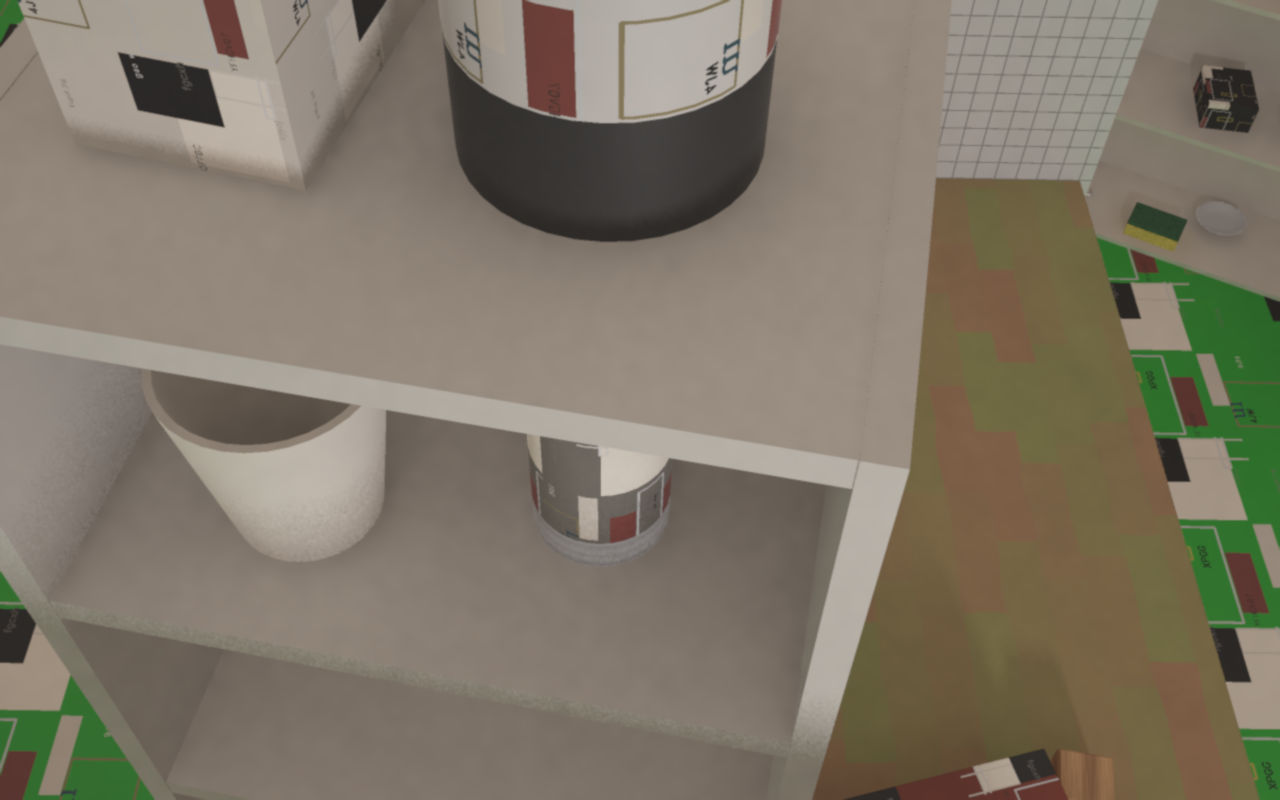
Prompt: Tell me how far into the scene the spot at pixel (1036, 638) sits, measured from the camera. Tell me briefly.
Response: I'd estimate 0.988 m.

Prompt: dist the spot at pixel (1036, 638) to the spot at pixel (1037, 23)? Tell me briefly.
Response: It's about 0.534 m.

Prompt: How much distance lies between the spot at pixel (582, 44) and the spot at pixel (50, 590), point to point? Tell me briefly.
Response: Around 0.282 m, point to point.

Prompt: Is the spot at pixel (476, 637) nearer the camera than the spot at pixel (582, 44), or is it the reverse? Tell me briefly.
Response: The spot at pixel (582, 44) is nearer the lens.

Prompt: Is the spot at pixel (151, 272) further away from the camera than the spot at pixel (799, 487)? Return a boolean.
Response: false

